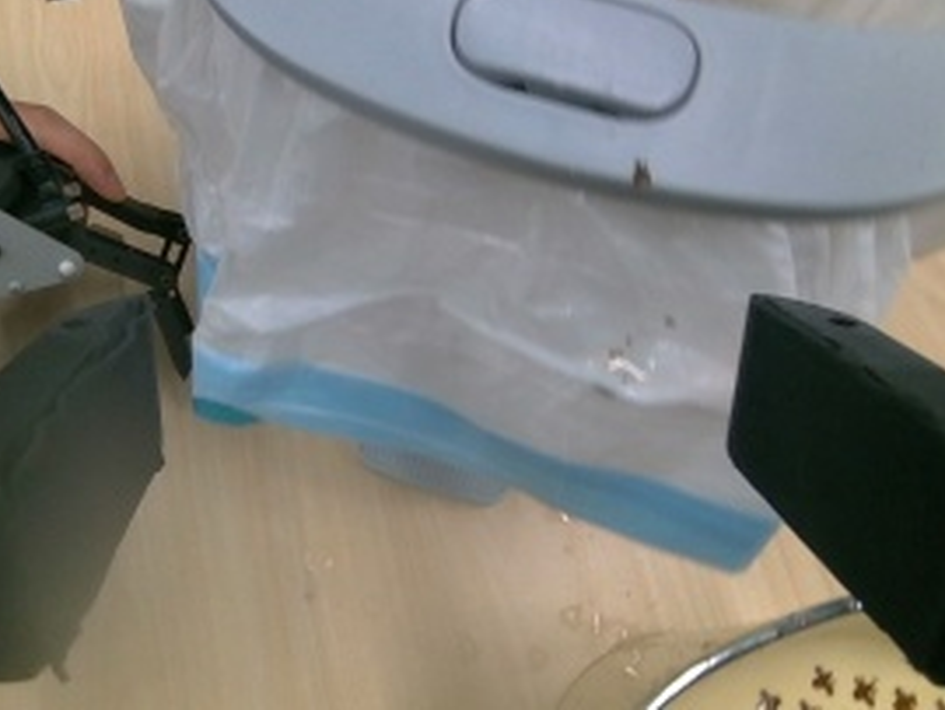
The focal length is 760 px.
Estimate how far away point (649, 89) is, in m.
0.124
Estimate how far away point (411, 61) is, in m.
0.128
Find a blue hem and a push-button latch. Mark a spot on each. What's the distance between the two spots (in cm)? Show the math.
Blue hem: pixel (477, 438), depth ~ 18.0 cm
Push-button latch: pixel (579, 43), depth ~ 12.6 cm
Gap across the image ~ 7.7 cm
Depth gap = 18.0 - 12.6 = 5.4 cm
Total distance = sqrt(gap across the image**2 + depth gap**2) = sqrt(7.7**2 + 5.4**2) = 9.4 cm
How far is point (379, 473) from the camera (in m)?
0.343
